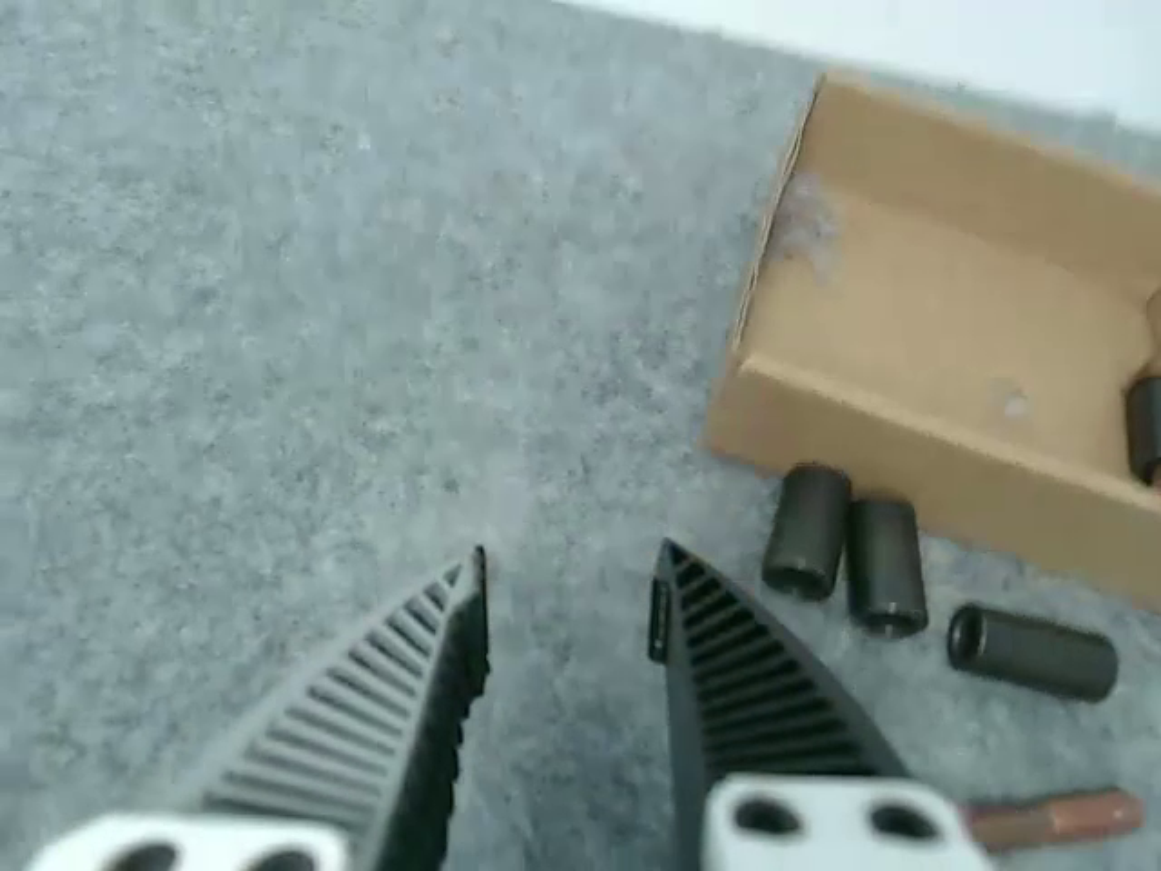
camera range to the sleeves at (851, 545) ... 0.20 m.
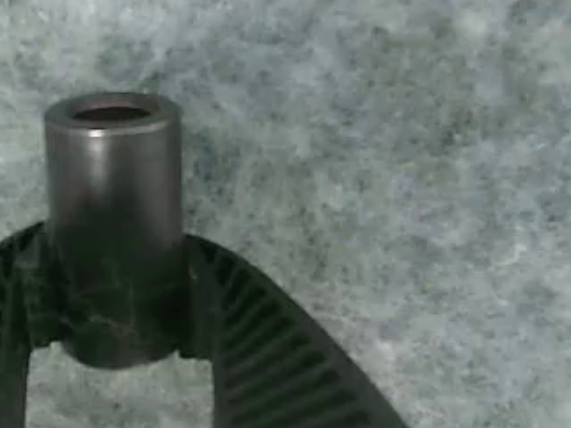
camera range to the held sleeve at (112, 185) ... 0.10 m.
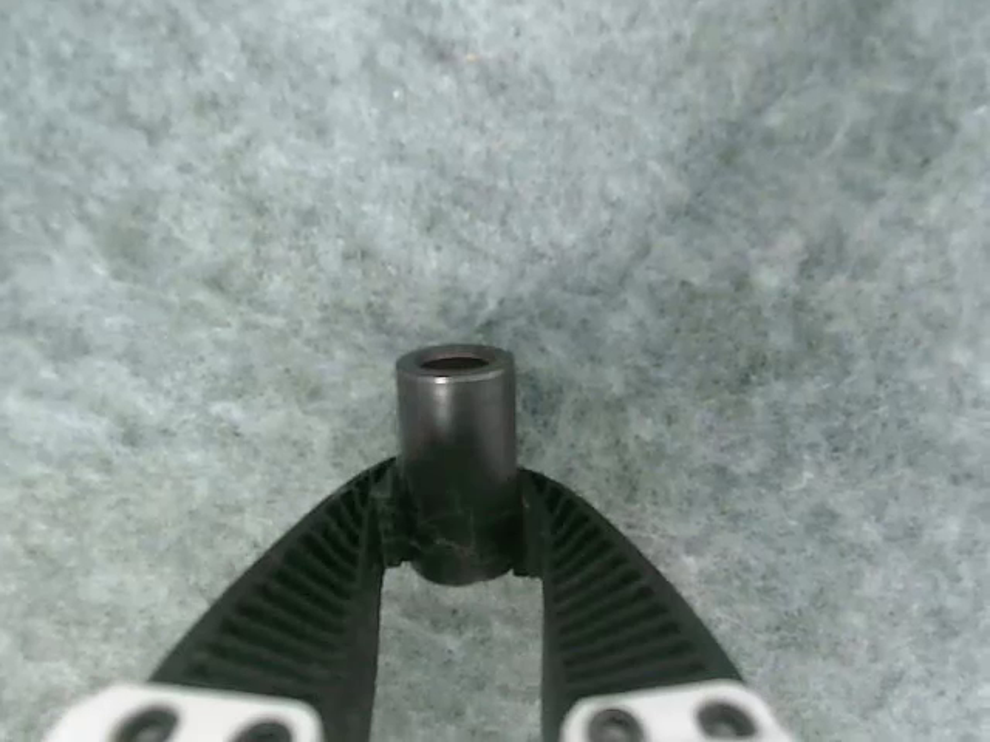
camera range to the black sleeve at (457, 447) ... 0.10 m.
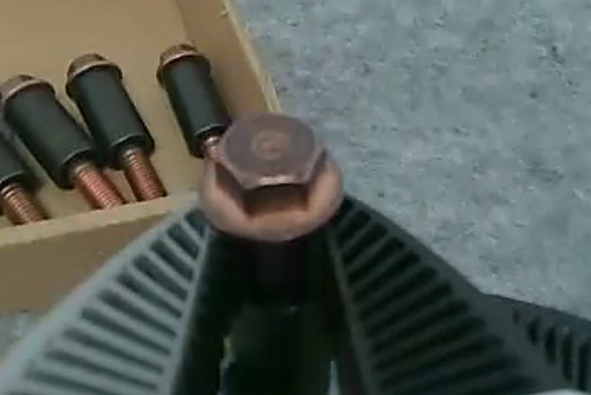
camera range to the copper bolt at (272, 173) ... 0.11 m.
